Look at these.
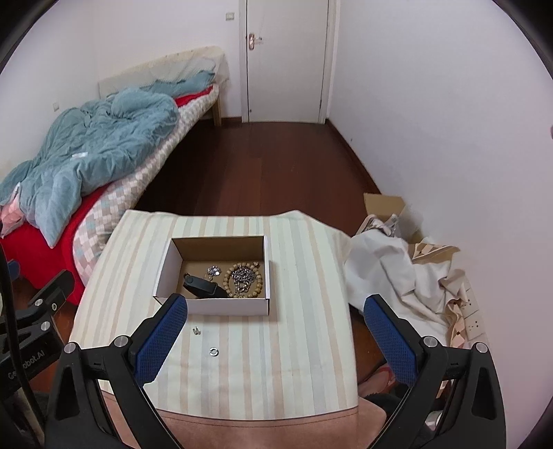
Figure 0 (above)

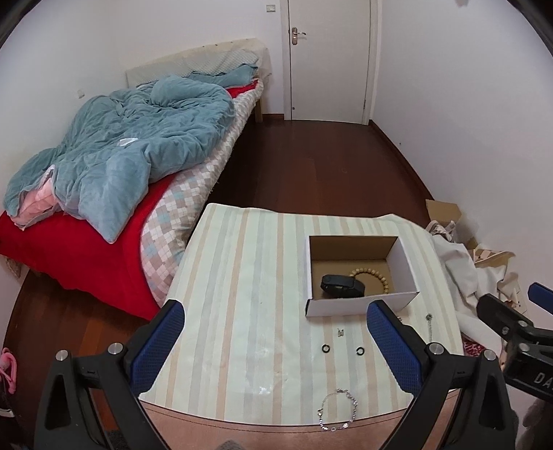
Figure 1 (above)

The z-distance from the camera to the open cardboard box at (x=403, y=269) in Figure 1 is 33.9 cm.
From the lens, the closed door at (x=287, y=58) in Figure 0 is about 159.4 cm away.
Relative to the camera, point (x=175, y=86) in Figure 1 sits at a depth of 104.2 cm.
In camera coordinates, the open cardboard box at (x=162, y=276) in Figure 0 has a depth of 31.4 cm.
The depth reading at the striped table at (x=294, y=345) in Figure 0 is 30.9 cm.
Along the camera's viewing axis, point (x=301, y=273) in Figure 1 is 40.4 cm out.
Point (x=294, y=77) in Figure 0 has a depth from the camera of 175.7 cm.
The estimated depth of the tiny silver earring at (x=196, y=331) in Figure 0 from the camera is 31.5 cm.
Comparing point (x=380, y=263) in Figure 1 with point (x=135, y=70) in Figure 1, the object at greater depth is point (x=135, y=70) in Figure 1.
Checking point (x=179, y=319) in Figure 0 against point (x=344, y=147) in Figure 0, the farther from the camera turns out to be point (x=344, y=147) in Figure 0.
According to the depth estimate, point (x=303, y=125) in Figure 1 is 210.7 cm from the camera.
